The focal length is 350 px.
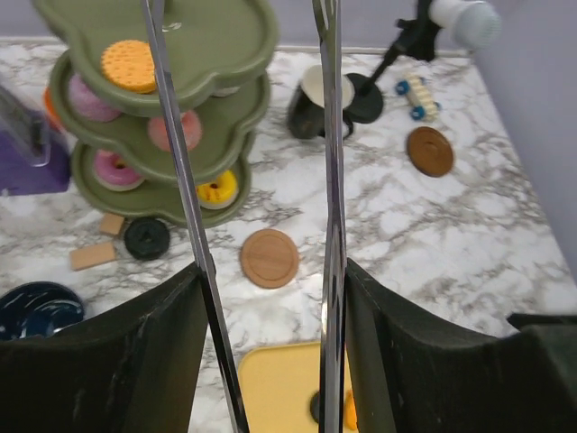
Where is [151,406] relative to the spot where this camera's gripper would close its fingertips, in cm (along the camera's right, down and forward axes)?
(-2.6, 2.4, -6.8)

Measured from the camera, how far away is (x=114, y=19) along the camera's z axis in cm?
29.1

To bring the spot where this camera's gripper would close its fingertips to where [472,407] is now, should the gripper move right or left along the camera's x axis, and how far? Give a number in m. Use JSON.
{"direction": "right", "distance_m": 0.031}

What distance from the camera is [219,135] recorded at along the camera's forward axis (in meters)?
0.415

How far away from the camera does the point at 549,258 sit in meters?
0.720

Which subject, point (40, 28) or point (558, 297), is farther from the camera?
point (558, 297)

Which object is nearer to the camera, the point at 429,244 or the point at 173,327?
the point at 173,327

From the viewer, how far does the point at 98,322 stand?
0.081m

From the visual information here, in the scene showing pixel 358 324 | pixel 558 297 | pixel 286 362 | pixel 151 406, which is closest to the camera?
pixel 151 406

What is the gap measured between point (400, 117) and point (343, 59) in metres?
0.166

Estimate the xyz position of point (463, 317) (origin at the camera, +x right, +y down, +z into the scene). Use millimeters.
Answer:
(300, 167, 608)

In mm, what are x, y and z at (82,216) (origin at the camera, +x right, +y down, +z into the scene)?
(-281, -6, 472)

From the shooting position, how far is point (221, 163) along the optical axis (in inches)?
15.64

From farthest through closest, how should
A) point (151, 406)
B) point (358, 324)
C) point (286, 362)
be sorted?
point (286, 362) → point (358, 324) → point (151, 406)

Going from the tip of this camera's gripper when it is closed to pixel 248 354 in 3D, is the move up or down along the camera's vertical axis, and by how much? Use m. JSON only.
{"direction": "down", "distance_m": 0.163}

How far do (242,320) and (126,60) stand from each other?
0.348 m

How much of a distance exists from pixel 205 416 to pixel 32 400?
17.98 inches

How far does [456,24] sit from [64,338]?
1.601ft

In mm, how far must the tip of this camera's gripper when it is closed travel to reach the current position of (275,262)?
383

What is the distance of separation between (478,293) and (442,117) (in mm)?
375

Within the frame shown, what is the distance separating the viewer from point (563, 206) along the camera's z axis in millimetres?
753

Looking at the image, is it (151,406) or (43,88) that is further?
(43,88)

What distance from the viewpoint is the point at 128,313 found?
0.286 ft

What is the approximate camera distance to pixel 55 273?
0.441 metres

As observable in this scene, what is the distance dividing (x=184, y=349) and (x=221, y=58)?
27.4 centimetres

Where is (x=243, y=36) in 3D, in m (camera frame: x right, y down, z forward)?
(-0.043, -0.169, 0.321)

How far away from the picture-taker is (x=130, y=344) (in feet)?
0.232
